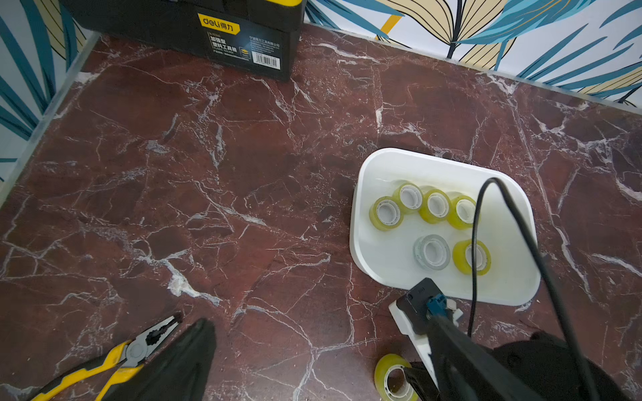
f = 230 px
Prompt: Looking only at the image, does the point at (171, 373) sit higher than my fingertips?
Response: no

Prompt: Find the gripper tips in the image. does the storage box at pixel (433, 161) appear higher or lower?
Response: higher

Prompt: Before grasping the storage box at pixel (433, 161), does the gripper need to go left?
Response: no

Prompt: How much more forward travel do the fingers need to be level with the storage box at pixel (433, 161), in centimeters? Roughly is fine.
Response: 23

